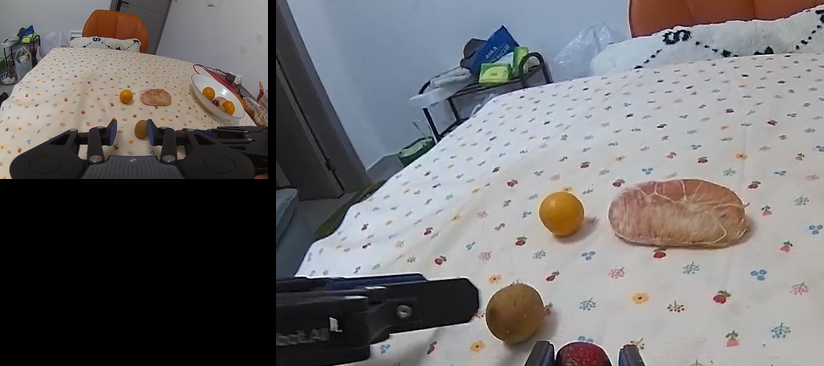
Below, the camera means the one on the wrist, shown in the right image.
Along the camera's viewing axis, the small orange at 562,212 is 25.2 centimetres out.
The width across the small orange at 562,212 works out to 2.5 centimetres.
